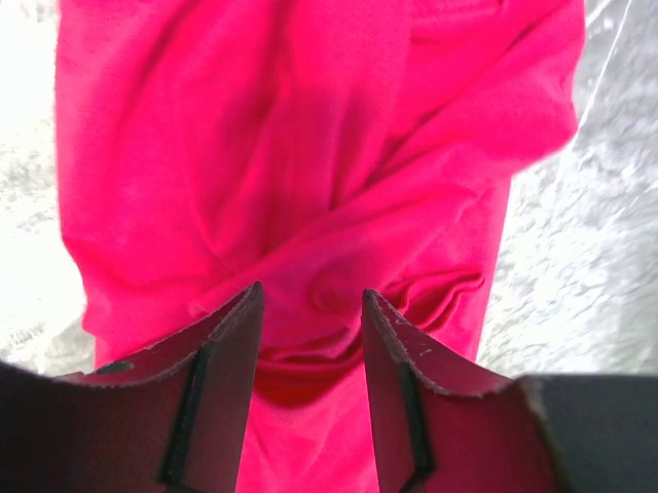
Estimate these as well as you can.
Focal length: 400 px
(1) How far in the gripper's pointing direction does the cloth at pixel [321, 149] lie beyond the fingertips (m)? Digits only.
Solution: 0.055
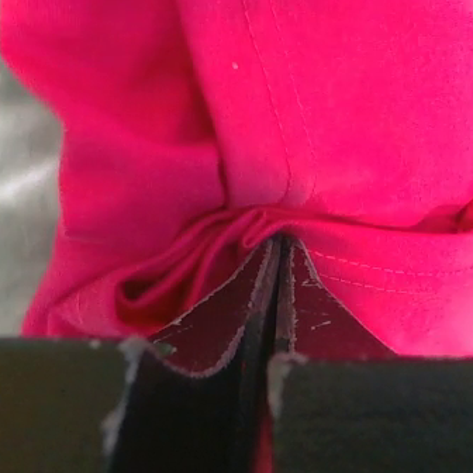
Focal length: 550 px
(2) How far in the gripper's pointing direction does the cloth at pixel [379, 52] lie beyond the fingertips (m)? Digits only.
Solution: 0.035
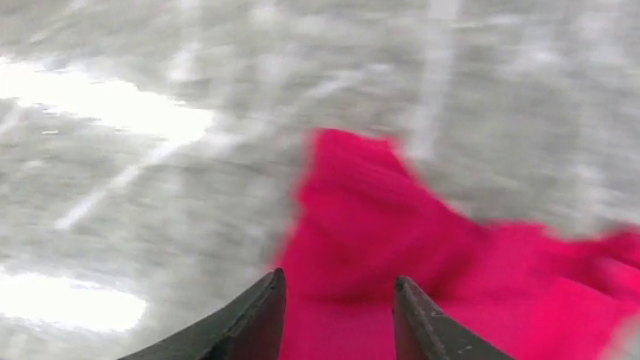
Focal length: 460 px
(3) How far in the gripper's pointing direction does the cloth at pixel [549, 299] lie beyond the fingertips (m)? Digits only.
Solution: 0.050
